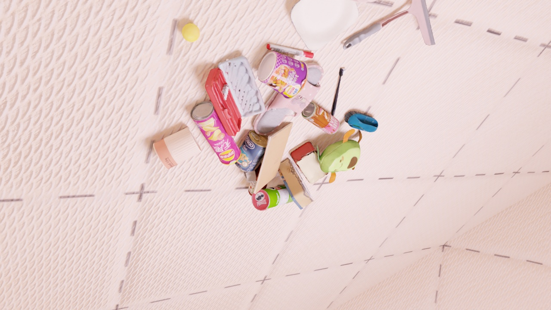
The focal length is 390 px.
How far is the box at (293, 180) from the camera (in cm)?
134.7
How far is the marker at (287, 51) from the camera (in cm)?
105.0
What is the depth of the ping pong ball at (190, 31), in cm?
89.1
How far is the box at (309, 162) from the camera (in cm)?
139.1
